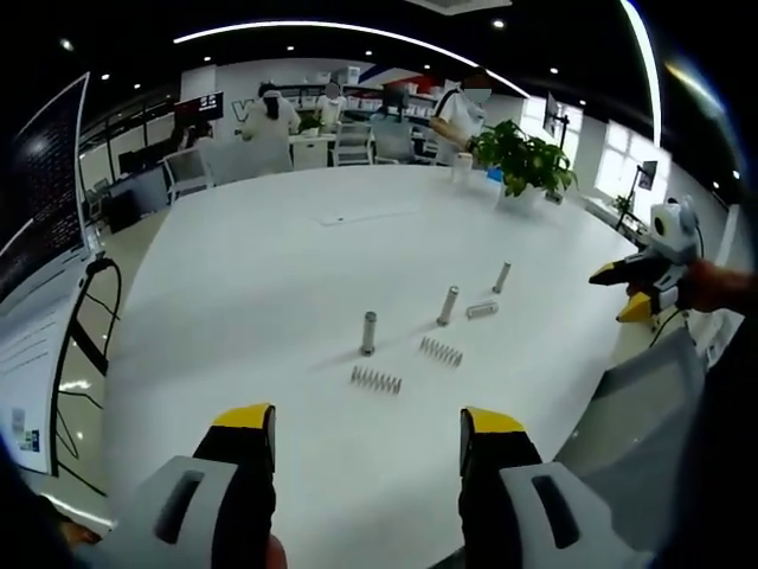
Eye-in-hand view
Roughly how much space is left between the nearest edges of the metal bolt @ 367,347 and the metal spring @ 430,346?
0.060 meters.
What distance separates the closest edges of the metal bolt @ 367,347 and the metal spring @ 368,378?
0.017 meters.
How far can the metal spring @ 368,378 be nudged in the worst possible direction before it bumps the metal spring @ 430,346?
0.051 meters.
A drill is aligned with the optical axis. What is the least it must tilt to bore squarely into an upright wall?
38 deg.
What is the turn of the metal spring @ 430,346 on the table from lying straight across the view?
32 deg.
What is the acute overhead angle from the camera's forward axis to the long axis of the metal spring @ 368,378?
80 deg.
